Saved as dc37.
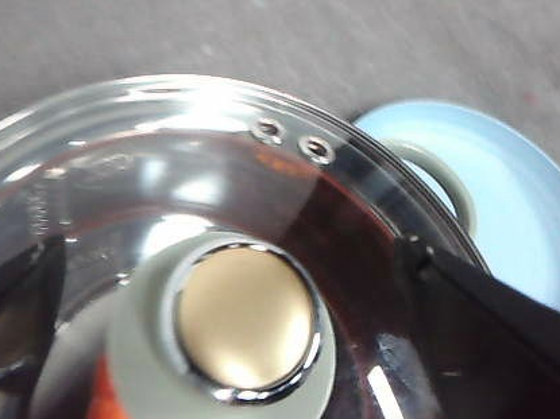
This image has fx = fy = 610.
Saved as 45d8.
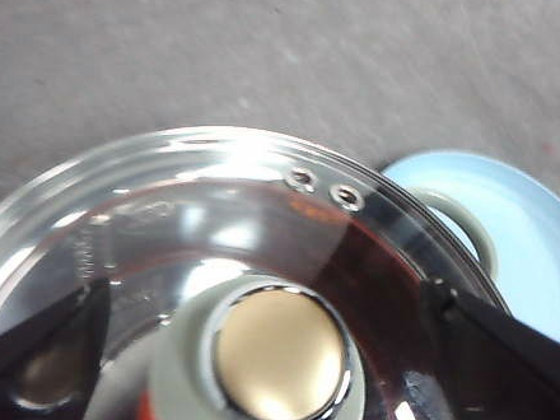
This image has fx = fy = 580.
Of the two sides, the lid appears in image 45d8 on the left.
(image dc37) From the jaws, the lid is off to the left as seen in the photo.
